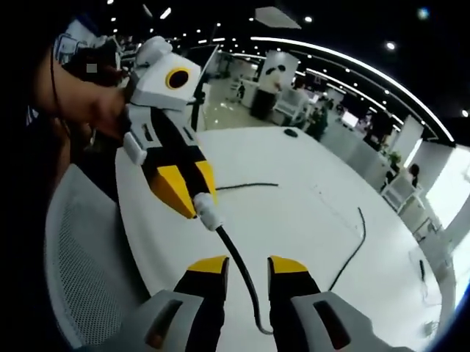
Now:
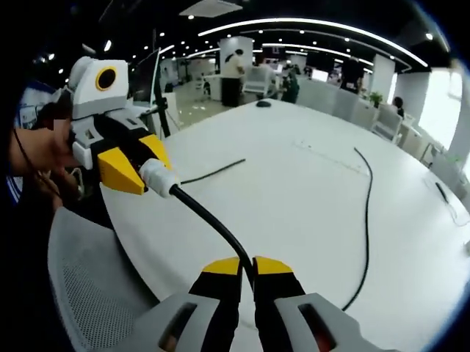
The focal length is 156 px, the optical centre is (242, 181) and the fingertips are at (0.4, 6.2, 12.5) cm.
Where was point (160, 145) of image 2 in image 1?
[210, 174]
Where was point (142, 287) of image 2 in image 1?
[132, 269]
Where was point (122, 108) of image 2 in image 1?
[180, 110]
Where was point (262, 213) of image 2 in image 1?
[263, 240]
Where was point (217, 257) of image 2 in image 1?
[205, 257]
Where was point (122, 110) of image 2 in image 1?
[180, 113]
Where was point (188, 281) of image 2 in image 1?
[178, 277]
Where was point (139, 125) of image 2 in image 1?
[196, 141]
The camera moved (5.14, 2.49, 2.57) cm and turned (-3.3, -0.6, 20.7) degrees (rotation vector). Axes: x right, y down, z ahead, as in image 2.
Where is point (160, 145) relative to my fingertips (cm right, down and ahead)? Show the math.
In image 1: (210, 174)
Lens distortion: too large to triangulate
Estimated depth ≈ 13.1 cm
Right of the camera ≈ -7.8 cm
Down from the camera ≈ -3.5 cm
Offset = (right, down, depth) - fingertips = (-7.8, -3.5, 13.1) - (0.4, 6.2, 12.5) = (-8.2, -9.7, 0.6) cm
Would closing now pinch that exact spot? no
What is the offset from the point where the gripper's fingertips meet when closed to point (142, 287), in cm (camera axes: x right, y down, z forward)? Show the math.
In image 1: (132, 269)
Lens distortion: too large to triangulate
Estimated depth ≈ 18.9 cm
Right of the camera ≈ -18.0 cm
Down from the camera ≈ 19.2 cm
Offset = (right, down, depth) - fingertips = (-18.0, 19.2, 18.9) - (0.4, 6.2, 12.5) = (-18.4, 13.0, 6.4) cm
Would closing now pinch that exact spot? no
